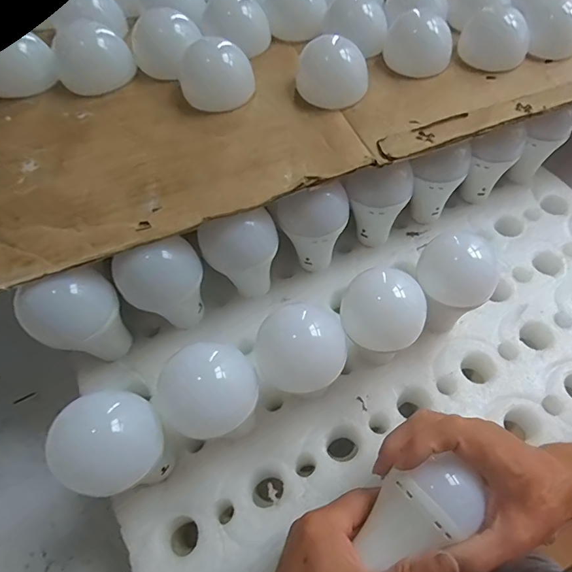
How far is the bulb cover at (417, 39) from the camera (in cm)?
41.9
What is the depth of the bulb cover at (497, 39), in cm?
42.7
